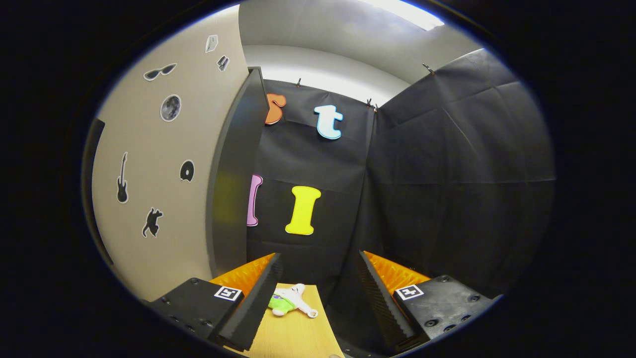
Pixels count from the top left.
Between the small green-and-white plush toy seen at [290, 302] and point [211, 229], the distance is 0.389m.
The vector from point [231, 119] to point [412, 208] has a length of 0.727m.
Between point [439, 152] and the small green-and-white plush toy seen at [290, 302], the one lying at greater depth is point [439, 152].
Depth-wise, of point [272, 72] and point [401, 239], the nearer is point [401, 239].
